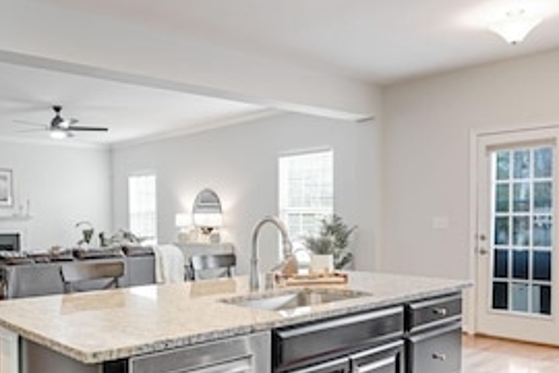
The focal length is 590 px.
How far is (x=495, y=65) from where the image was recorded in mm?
5899

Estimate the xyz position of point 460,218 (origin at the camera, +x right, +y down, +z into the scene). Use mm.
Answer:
(1689, 336, 6050)

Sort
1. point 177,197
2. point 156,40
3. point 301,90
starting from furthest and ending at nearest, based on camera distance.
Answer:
point 177,197 > point 301,90 > point 156,40

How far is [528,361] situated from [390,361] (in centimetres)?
293

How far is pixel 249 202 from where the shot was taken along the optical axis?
848 cm

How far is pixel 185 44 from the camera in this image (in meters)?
4.57

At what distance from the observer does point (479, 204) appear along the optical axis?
5.96m

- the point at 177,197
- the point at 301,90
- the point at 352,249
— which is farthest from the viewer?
the point at 177,197

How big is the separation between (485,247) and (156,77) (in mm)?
3533

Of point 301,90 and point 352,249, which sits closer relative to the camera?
point 301,90

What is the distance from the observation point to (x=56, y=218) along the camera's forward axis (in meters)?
10.0

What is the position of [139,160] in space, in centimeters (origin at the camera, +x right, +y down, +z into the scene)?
(-254, -46, 1032)

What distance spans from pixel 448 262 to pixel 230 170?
3.69 m

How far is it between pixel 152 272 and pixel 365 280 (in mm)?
3572

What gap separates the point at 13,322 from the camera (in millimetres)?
1861

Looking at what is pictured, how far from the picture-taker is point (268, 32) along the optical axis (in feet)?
15.1

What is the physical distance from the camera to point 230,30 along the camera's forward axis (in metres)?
4.46

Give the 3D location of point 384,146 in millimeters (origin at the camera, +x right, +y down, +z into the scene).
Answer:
(1062, -408, 6648)

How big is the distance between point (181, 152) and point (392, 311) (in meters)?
7.30

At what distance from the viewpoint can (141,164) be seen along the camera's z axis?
1029 cm

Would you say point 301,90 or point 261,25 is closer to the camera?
point 261,25

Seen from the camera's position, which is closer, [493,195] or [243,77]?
[243,77]

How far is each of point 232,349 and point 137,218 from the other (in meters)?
8.88
